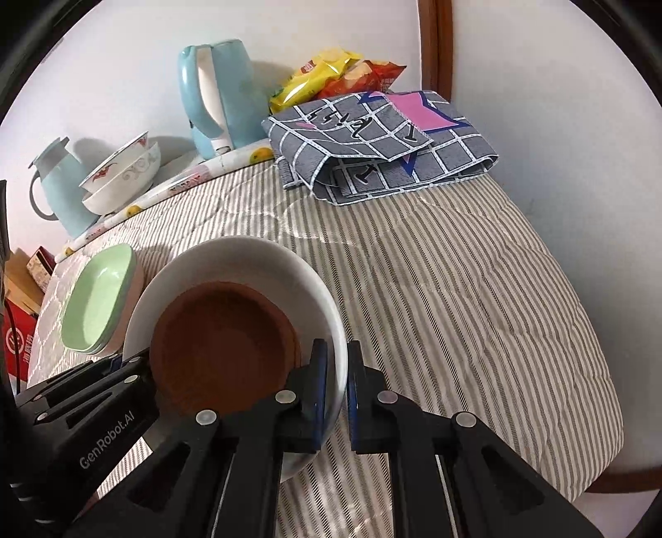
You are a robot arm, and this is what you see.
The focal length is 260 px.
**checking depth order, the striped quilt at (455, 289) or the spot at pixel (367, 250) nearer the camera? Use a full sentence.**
Of the striped quilt at (455, 289) and the spot at pixel (367, 250), the one in front from the camera's view is the striped quilt at (455, 289).

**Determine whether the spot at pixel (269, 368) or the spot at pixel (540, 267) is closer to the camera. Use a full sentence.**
Between the spot at pixel (269, 368) and the spot at pixel (540, 267), the one closer to the camera is the spot at pixel (269, 368).

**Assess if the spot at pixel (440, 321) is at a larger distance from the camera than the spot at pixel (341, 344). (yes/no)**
yes

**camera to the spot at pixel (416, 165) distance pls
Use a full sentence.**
The spot at pixel (416, 165) has a depth from the camera of 0.270 m.

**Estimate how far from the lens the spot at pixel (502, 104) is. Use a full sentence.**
The scene depth at the spot at pixel (502, 104) is 0.290 m.

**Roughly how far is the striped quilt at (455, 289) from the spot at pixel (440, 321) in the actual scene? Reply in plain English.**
Straight-line distance, the striped quilt at (455, 289) to the spot at pixel (440, 321): 0.034 m.

